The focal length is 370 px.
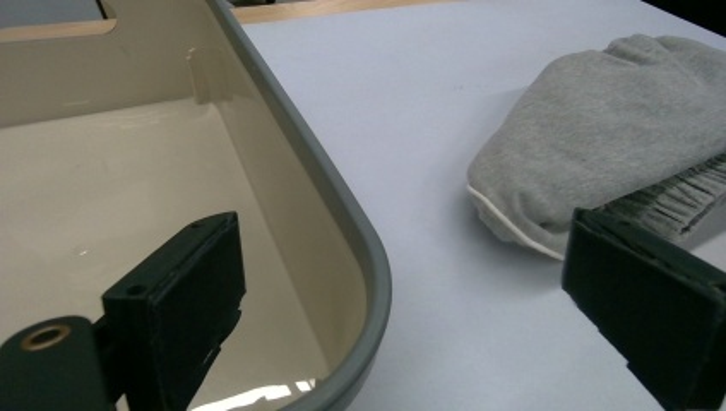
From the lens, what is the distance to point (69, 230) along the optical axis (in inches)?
7.65

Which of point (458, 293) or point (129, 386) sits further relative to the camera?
point (458, 293)

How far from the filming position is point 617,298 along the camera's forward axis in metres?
0.076

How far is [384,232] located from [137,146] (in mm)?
169

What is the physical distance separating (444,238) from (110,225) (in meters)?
0.184

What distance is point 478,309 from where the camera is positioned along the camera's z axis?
0.617 ft

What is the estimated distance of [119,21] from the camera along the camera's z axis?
0.227 meters

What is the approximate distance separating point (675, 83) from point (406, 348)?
0.239 metres

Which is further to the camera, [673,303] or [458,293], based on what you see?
[458,293]

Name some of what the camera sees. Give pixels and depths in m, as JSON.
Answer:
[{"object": "garment", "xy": [598, 136], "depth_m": 0.208}]

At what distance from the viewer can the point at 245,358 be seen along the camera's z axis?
16.1 centimetres

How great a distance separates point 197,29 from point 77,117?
0.343 ft

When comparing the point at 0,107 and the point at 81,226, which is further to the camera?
the point at 0,107

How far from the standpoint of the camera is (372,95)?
311mm

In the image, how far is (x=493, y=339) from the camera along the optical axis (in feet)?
0.583

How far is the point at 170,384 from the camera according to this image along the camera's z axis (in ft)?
0.215

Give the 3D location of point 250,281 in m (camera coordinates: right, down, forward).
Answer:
(-0.056, 0.038, 0.185)

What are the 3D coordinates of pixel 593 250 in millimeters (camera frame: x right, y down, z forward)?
(50, 10, 80)
